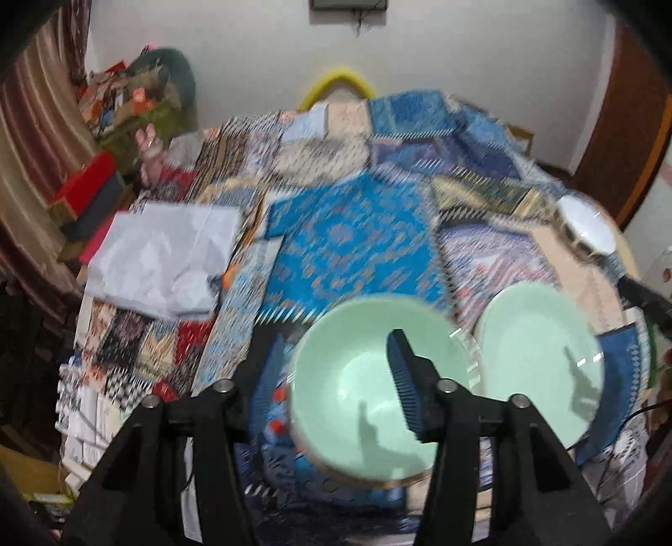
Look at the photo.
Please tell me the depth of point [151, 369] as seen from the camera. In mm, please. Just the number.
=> 356
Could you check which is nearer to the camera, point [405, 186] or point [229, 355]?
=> point [229, 355]
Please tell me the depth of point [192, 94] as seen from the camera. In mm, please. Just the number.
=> 1066
